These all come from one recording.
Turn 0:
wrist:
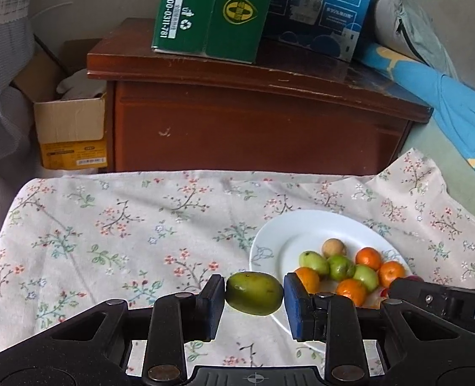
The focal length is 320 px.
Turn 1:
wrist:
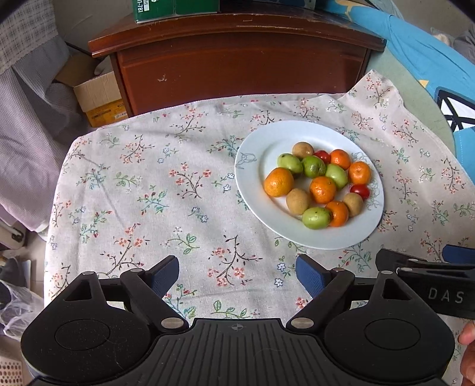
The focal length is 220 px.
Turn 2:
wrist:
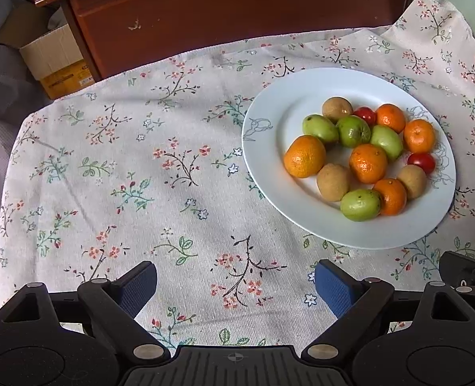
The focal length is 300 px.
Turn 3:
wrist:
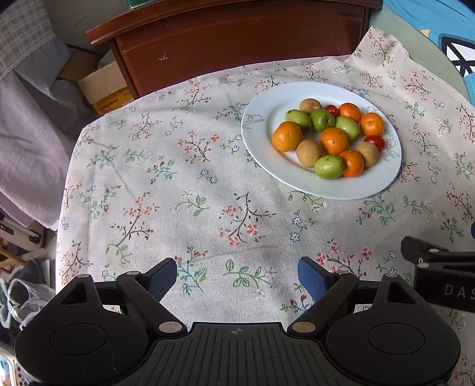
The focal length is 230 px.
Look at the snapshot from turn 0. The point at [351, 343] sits 2.7 in from the camera.
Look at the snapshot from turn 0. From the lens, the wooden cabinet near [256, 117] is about 15.2 in away.
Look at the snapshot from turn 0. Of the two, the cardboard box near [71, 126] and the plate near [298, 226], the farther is the cardboard box.
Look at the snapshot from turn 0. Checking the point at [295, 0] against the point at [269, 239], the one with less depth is the point at [269, 239].
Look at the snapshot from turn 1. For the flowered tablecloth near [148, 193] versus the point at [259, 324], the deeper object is the flowered tablecloth near [148, 193].
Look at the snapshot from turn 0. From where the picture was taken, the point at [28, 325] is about 8.3 in away.
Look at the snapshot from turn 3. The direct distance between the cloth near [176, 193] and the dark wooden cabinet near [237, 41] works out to 10.3 in.
